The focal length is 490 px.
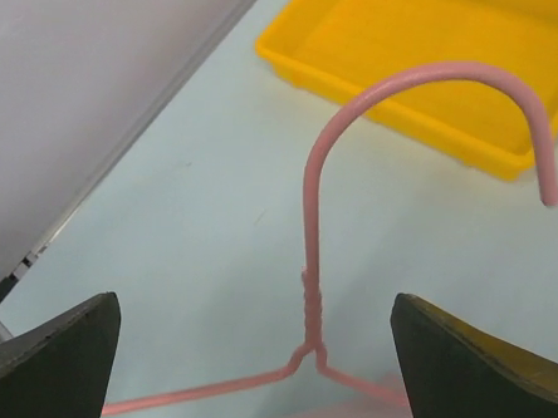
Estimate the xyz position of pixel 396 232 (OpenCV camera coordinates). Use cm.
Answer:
(13.0, 2.7, 55.2)

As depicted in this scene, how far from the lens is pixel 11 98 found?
62.6cm

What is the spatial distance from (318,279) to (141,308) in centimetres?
22.2

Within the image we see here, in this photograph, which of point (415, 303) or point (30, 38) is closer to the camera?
point (415, 303)

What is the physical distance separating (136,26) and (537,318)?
0.64m

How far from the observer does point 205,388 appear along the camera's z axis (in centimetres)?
52.4

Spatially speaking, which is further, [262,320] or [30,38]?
[30,38]

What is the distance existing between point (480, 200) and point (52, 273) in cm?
54.8

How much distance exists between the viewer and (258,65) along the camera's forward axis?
72.4 centimetres

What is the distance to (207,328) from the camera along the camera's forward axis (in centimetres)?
55.6

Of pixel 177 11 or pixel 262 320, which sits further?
pixel 177 11

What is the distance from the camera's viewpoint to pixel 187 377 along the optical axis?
535 mm

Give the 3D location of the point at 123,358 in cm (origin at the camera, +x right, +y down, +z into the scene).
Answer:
(-18.5, 17.8, 56.5)

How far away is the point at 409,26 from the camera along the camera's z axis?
68.1 centimetres

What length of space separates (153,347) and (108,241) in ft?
0.55

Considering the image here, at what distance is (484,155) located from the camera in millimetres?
513

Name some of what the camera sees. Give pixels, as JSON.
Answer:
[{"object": "hook", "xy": [441, 77]}]

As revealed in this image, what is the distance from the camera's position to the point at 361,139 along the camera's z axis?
24.39 inches
